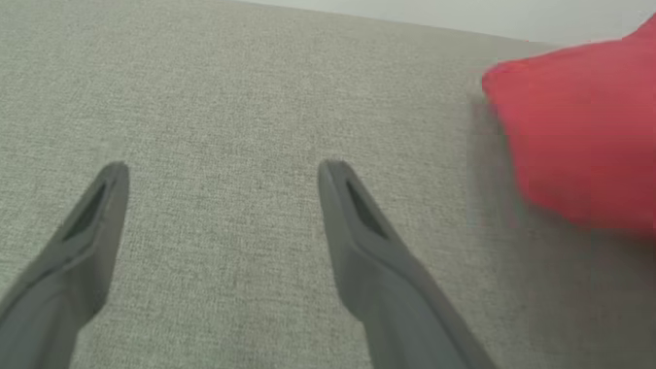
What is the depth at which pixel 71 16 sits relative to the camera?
1.086ft

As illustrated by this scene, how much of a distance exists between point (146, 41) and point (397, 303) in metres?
0.301

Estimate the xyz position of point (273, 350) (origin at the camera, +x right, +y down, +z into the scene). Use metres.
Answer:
(-0.021, 0.062, 0.180)

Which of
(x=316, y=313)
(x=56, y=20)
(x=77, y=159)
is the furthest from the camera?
(x=56, y=20)

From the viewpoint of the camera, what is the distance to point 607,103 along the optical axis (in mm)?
253

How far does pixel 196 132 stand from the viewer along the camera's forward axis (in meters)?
0.251

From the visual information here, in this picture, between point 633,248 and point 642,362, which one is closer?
point 642,362

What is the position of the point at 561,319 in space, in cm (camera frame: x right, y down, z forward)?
(9.6, 5.7, 22.5)

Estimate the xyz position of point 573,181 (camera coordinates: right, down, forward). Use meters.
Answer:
(0.112, -0.002, 0.248)

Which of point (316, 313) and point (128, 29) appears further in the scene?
point (128, 29)

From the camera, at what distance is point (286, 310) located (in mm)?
192

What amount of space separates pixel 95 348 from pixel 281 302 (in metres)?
0.074

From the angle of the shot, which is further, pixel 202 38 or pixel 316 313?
pixel 202 38

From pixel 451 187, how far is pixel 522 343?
8.4 centimetres

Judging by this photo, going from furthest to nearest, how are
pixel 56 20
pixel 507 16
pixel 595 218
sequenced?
pixel 507 16 > pixel 56 20 > pixel 595 218

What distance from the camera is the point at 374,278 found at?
3.46 inches

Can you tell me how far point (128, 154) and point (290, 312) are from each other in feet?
0.372

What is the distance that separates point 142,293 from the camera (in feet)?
0.589

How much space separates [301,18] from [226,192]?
0.236 meters

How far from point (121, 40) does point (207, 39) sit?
63 mm

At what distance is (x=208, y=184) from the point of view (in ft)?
0.743

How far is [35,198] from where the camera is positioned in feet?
0.639

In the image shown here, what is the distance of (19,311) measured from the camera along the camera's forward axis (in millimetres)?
63
